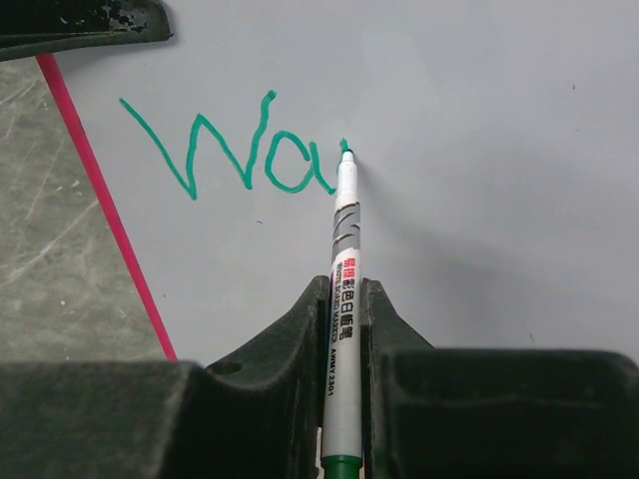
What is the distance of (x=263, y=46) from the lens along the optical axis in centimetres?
16.7

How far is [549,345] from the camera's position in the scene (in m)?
0.289

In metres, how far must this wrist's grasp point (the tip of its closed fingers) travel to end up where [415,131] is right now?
0.083

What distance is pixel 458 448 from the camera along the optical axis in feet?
0.098

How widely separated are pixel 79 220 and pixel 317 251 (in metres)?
0.257

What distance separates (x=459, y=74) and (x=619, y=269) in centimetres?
16.8

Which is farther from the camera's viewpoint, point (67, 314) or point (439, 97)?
point (67, 314)

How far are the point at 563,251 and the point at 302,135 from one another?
0.162 meters

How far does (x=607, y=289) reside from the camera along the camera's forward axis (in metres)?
0.253

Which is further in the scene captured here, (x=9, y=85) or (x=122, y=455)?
(x=9, y=85)

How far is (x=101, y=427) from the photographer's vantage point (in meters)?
0.034

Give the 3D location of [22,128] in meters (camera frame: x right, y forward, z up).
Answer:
(-0.263, 0.415, 0.100)

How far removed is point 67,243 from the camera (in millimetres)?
386

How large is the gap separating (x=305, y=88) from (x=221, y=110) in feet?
0.118

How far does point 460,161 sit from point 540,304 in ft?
0.414

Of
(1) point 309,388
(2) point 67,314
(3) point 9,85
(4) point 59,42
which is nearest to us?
(1) point 309,388

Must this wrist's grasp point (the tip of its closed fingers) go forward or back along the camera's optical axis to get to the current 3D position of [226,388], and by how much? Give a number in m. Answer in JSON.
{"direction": "back", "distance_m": 0.104}

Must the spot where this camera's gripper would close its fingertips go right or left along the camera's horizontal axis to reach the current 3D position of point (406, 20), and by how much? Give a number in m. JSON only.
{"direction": "right", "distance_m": 0.022}

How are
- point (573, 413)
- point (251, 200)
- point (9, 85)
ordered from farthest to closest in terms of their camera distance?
point (9, 85) → point (251, 200) → point (573, 413)

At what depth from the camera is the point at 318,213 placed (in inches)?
8.55

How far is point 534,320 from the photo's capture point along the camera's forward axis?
27.1cm

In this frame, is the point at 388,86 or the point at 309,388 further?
the point at 388,86

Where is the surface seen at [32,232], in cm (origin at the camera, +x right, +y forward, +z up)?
(-23.9, 39.0, 0.6)

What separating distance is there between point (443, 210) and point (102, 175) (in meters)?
0.161

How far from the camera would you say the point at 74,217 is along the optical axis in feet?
1.286

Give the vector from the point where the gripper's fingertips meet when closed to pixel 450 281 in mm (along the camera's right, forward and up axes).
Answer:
(66, 99, -7)

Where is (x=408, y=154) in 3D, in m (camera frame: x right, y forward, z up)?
(0.041, 0.195, 0.039)
